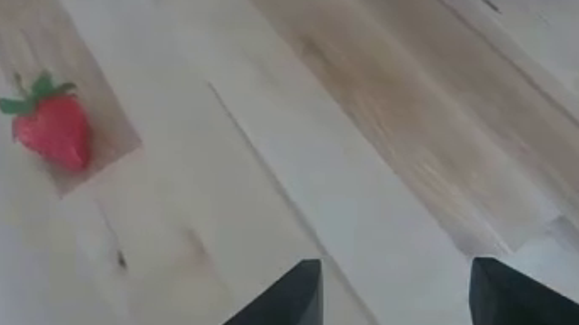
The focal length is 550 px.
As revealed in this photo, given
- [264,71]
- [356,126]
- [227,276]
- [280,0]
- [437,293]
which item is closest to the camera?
[437,293]

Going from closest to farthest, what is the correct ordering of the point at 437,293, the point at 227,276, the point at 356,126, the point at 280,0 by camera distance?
the point at 437,293 → the point at 227,276 → the point at 356,126 → the point at 280,0

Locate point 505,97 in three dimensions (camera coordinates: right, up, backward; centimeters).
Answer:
(9.9, 3.0, -24.5)

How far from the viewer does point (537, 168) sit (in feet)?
0.741

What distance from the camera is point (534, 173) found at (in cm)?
22.5

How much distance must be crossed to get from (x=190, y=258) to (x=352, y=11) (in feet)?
0.491

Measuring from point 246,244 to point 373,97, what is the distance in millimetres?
91

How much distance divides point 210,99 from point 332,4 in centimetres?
8.2

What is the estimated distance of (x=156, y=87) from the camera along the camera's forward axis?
0.294 m

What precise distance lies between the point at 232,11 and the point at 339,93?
0.084 m

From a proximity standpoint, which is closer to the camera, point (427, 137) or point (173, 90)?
point (427, 137)

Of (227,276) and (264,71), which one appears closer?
(227,276)

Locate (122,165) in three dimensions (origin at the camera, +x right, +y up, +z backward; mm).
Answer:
(-79, -1, -275)

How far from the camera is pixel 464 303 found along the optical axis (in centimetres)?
20.7

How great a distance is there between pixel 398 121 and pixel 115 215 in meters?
0.138

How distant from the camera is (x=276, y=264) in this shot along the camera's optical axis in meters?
0.233

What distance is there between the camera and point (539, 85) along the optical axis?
0.244 meters

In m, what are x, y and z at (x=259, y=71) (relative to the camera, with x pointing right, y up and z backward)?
(-0.014, 0.046, -0.284)

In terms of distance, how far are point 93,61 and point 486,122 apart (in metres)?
0.209

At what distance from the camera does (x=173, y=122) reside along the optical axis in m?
0.281

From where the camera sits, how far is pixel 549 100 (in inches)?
9.41

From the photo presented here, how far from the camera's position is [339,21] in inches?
11.34

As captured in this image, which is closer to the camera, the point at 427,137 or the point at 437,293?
the point at 437,293
